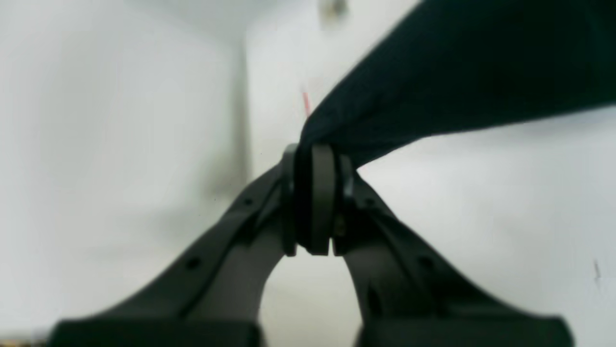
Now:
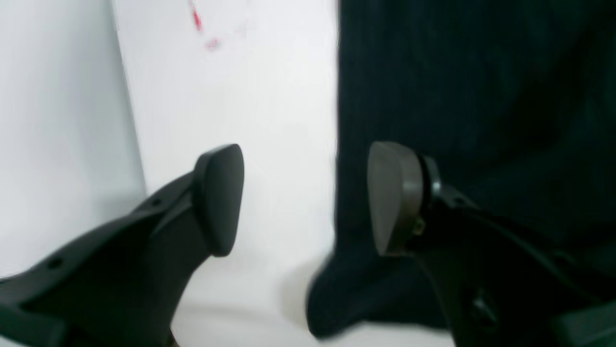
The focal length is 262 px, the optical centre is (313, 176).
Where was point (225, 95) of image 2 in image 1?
hidden
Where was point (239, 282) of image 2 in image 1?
out of view
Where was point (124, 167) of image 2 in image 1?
hidden
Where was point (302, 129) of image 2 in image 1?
hidden
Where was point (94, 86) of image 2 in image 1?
[221, 173]
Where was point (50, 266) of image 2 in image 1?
on the gripper
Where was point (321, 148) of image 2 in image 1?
hidden
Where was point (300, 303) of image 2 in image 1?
out of view
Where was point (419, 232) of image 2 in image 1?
on the gripper
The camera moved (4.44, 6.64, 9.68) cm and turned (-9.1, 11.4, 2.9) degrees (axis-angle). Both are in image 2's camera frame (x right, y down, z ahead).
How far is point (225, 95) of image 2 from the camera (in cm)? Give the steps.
Same point in image 1: hidden, so can't triangulate
Estimated depth ≈ 33.1 cm
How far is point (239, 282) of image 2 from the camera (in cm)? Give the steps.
Same point in image 1: out of view, so can't triangulate
Estimated depth ≈ 33.1 cm
